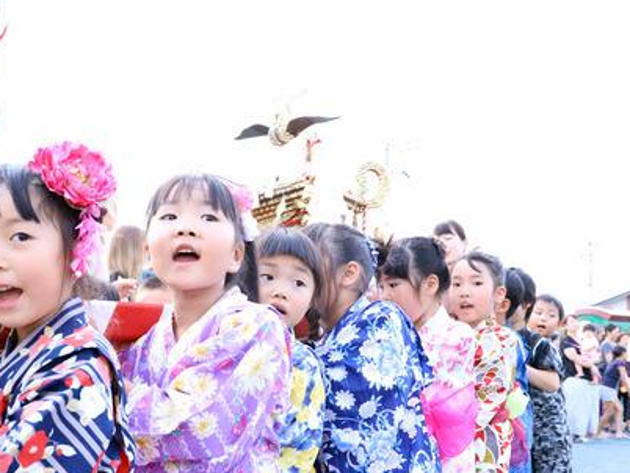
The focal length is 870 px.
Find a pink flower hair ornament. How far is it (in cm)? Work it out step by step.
Location: (77, 191)
Edges: (65, 141), (88, 273)
Size in pixels = √((88 - 65)² + (273 - 141)²) = 134 px
Physical size ≈ 22.0 cm
Depth = focal length · physical size / size in pixels = 870 · 22.0 / 134 = 142.8 cm
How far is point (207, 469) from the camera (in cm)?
162.7
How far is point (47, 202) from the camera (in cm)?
142.6
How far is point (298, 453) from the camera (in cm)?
197.2
